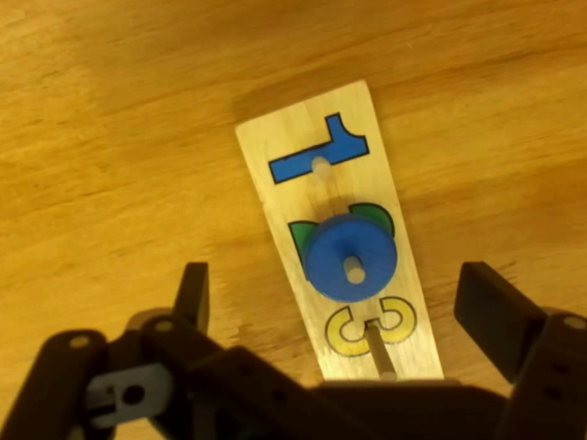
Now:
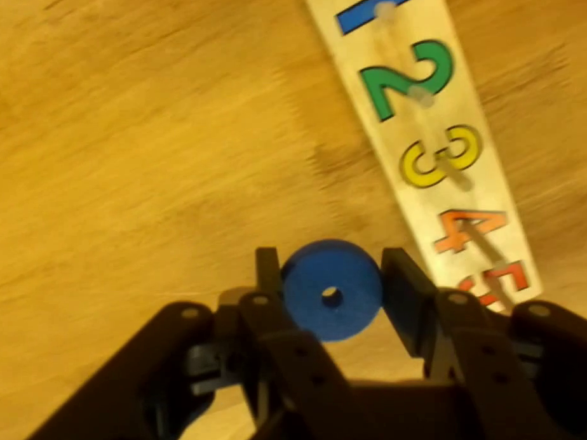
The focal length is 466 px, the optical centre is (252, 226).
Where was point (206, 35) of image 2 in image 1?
[132, 200]
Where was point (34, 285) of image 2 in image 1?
out of view
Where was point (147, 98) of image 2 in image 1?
[60, 252]
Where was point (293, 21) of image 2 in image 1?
[229, 201]
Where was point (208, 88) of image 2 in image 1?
[129, 252]
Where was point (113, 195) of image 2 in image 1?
[8, 345]
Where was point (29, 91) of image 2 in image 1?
out of view
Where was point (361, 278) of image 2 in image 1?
out of view
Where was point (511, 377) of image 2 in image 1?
on the gripper
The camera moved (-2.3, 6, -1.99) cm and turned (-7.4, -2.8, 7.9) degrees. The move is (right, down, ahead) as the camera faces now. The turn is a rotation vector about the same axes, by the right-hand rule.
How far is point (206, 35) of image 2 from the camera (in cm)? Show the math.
In image 1: (132, 200)
Lens distortion: small
Corrected for the turn = (132, 200) rotated by (7.4, 2.8, -7.9) degrees = (148, 155)
Disparity in y = 155 − 35 = 120 px
Pixels from centre = 155 − 226 = -71 px
Depth = (focal length × move down − pixels from centre × move ahead) ÷ disparity = (466 × 6 − (-71) × (-1.99)) ÷ 120 = (2796 − 141.29) ÷ 120 = 2654.71 ÷ 120 = 22.1 cm
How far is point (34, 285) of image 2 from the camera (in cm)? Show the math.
In image 1: out of view, so can't triangulate
Estimated depth ≈ 28.5 cm
